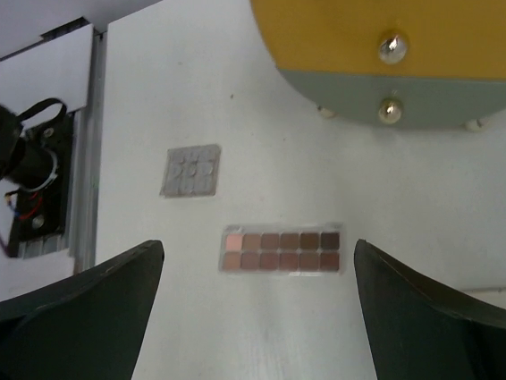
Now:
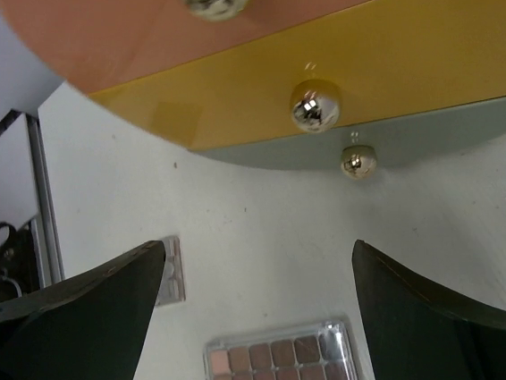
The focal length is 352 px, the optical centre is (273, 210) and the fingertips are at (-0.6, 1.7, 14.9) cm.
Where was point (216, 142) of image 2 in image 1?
[299, 66]
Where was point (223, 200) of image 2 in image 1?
[267, 129]
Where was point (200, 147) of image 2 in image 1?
[284, 67]
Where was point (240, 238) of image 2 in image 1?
[274, 158]
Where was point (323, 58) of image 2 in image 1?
[411, 12]
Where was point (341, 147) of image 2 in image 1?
[382, 97]
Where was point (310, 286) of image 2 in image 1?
[323, 200]
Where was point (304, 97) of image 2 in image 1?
[391, 37]
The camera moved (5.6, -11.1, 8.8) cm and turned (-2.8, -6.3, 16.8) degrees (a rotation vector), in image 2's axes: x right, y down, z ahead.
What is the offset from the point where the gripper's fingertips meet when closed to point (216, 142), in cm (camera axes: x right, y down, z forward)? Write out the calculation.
In image 1: (299, 66)
Lens distortion: small
Without the rotation = (299, 66) rotated by (2.8, 6.3, -16.8) degrees = (292, 37)
Disparity in y = 37 - 142 = -105 px
Pixels from centre = 37 - 210 = -173 px
Depth = (focal length * move down - pixels from centre * move ahead) / disparity = (352 * (-11.1) - (-173) * 8.8) / (-105) = (-3907.2 - (-1522.4)) / (-105) = -2384.8 / (-105) = 22.7 cm
Right of the camera = (x - centre x) * depth / focal length = (216 - 273) * 22.7 / 352 = -3.7 cm
Down from the camera = (y - centre y) * depth / focal length = (142 - 210) * 22.7 / 352 = -4.4 cm
From the fingertips = (right, down, depth) - fingertips = (-3.7, -4.4, 22.7) - (-0.6, 1.7, 14.9) = (-3.1, -6.1, 7.8) cm
Would the fingertips close on that exact spot? no
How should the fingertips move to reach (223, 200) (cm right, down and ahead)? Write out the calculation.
In image 1: (267, 129)
Lens distortion: small
Without the rotation = (267, 129) rotated by (2.8, 6.3, -16.8) degrees = (279, 110)
Disparity in y = 110 - 200 = -90 px
Pixels from centre = 110 - 210 = -100 px
Depth = (focal length * move down - pixels from centre * move ahead) / disparity = (352 * (-11.1) - (-100) * 8.8) / (-90) = (-3907.2 - (-880)) / (-90) = -3027.2 / (-90) = 33.6 cm
Right of the camera = (x - centre x) * depth / focal length = (223 - 273) * 33.6 / 352 = -4.8 cm
Down from the camera = (y - centre y) * depth / focal length = (200 - 210) * 33.6 / 352 = -1.0 cm
From the fingertips = (right, down, depth) - fingertips = (-4.8, -1.0, 33.6) - (-0.6, 1.7, 14.9) = (-4.2, -2.7, 18.7) cm
Would the fingertips close on that exact spot? no
